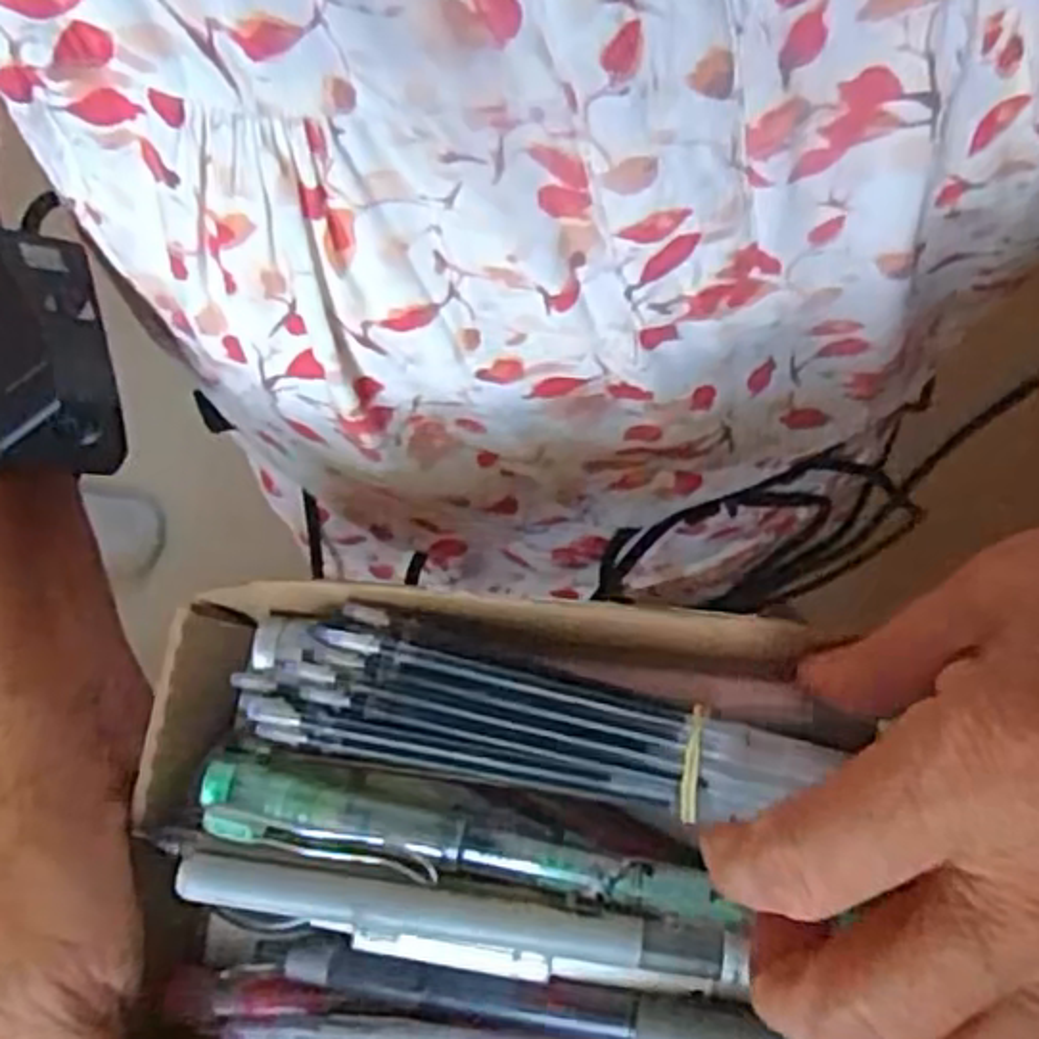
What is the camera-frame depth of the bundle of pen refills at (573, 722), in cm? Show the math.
Edge pixels: (248, 656), (836, 768)
Physical span across the view ≈ 13.5 cm
Span in pixels = √((836 − 248)² + (768 − 656)²) = 599 px
Focal length ≈ 1100 px
Depth = focal length × physical span / span in pixels = 1100 × 13.5 / 599 = 24.8 cm
